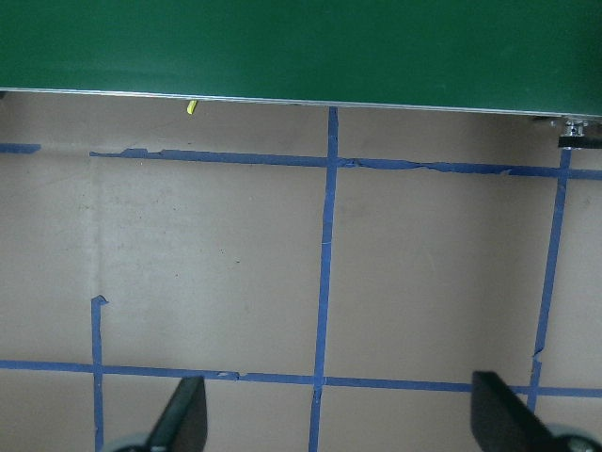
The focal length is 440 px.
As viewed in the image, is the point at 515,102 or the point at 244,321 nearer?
the point at 515,102

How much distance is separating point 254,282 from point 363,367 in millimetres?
154

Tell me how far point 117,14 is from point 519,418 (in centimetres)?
40.4

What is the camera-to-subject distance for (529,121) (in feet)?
1.462

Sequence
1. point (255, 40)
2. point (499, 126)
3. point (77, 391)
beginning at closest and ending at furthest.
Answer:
point (255, 40), point (499, 126), point (77, 391)

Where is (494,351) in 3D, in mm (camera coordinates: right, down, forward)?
(210, 140, 481)

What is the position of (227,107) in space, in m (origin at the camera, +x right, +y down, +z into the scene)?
(-0.080, -0.120, 0.446)

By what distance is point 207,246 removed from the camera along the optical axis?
1.533 feet

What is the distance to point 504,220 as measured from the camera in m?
0.460

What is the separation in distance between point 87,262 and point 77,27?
0.774ft

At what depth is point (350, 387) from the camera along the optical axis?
19.24 inches

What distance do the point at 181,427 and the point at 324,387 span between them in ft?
1.302

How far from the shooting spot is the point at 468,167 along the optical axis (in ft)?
1.484

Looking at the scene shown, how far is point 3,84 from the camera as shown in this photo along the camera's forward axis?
373 millimetres

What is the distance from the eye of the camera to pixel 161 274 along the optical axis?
0.472 metres

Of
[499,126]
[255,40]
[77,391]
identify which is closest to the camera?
[255,40]

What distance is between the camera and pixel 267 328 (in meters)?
0.480

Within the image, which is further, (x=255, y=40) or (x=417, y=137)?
(x=417, y=137)

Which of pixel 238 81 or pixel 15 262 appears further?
pixel 15 262

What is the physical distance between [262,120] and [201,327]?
23.4 cm

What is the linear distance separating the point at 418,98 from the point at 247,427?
1.298 feet

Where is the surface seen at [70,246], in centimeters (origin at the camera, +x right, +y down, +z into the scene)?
(-25.3, 2.3, 46.9)

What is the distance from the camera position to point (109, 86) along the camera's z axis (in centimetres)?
37.2
